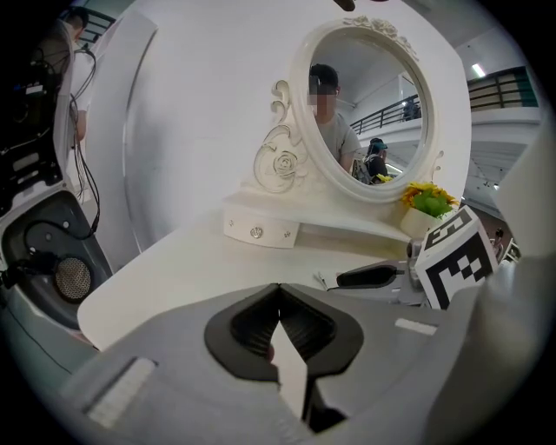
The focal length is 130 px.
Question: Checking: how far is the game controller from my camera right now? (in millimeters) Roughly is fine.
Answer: not in frame

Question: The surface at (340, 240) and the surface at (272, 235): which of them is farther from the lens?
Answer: the surface at (340, 240)

